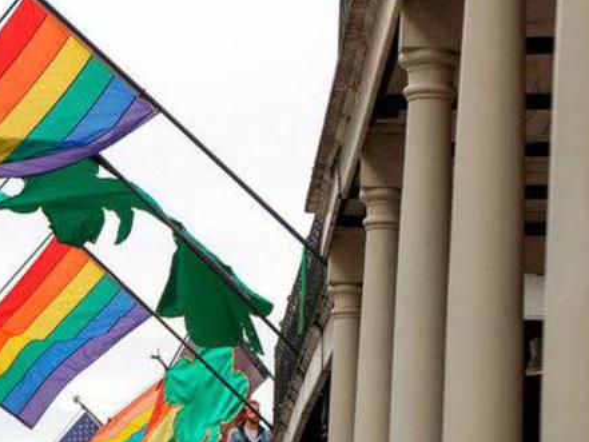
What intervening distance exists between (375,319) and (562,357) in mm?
10819

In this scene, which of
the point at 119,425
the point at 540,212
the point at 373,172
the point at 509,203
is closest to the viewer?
the point at 509,203

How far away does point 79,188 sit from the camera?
25.4 metres

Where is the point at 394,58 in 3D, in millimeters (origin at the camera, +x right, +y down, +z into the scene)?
(624, -1015, 16876)

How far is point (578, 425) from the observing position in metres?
8.60

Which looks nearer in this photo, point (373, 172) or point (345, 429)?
point (373, 172)

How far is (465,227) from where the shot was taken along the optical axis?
11.9 metres

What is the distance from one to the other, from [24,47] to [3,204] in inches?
75.6

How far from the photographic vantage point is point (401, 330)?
15634 millimetres

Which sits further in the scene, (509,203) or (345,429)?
(345,429)

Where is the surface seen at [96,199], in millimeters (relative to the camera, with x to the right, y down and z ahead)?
(-1863, -201, 25513)

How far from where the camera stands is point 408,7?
14961mm

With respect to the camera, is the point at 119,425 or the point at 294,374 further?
the point at 119,425

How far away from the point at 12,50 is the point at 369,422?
18.9 feet

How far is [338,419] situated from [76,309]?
9.55m

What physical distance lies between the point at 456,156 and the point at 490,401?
1236 millimetres

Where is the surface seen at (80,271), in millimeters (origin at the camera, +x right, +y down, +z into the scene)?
(-2624, 623, 33247)

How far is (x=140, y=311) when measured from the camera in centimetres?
3359

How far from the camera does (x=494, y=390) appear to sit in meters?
11.8

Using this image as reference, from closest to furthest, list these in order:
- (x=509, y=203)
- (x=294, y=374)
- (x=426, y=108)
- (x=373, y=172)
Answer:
(x=509, y=203) < (x=426, y=108) < (x=373, y=172) < (x=294, y=374)

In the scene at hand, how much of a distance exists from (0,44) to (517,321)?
490 inches

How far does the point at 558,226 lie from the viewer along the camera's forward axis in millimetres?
8845

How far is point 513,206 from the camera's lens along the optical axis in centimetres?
1184
